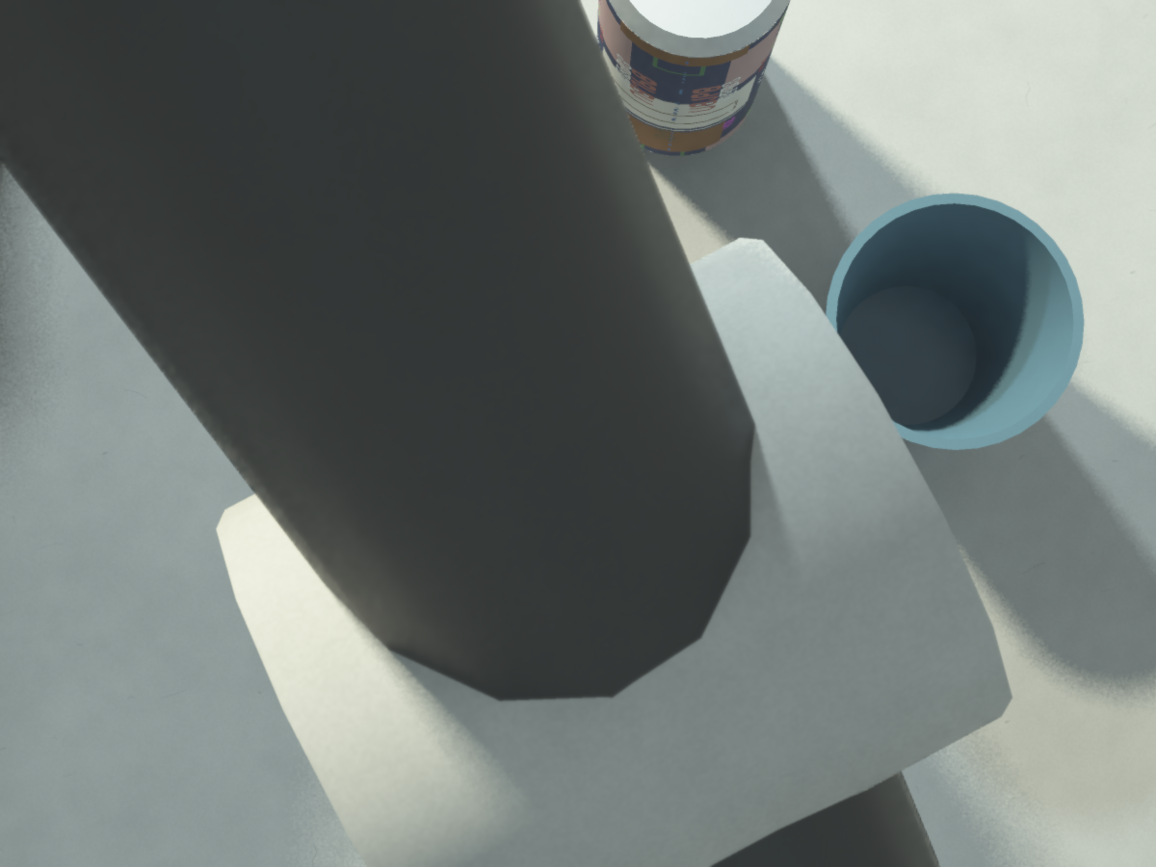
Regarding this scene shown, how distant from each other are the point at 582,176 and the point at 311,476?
4.4 cm

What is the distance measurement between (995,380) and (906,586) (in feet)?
1.313

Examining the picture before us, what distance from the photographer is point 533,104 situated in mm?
195

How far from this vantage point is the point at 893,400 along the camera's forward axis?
0.672 meters

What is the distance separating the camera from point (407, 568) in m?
0.231

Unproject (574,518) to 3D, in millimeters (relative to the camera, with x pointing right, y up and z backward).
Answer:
(0, -9, -229)

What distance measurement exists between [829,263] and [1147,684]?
0.170 m

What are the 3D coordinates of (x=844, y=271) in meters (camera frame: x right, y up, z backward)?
(0.075, 0.046, -0.589)

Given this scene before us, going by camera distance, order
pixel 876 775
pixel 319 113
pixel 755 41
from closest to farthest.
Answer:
pixel 319 113 < pixel 876 775 < pixel 755 41

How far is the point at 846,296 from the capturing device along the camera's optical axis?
0.628m

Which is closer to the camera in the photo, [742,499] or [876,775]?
[742,499]

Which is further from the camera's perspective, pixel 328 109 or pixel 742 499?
pixel 742 499

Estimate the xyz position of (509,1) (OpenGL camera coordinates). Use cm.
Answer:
(-0.6, 3.9, -18.7)

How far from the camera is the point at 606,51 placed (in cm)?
60.6

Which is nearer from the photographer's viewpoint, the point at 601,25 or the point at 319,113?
the point at 319,113

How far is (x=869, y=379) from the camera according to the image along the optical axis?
0.673m

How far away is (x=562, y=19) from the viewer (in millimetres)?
200

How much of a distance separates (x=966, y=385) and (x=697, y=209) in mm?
104

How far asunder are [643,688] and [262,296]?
0.084m

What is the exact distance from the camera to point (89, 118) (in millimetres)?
176

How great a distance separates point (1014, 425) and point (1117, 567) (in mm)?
111

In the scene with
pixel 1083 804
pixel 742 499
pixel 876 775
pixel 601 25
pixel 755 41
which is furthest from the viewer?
pixel 1083 804

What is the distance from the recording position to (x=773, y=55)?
0.685 m
